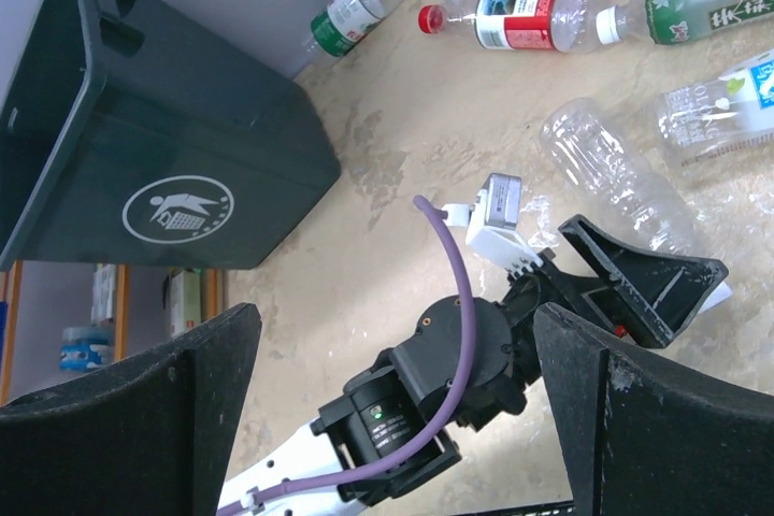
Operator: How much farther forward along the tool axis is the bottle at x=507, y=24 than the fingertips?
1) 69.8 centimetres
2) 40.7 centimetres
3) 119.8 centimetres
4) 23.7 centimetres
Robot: 2) 40.7 centimetres
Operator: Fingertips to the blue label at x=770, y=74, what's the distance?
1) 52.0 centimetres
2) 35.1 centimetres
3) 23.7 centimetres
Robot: 2) 35.1 centimetres
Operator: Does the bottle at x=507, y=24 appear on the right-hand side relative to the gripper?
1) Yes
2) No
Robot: 1) Yes
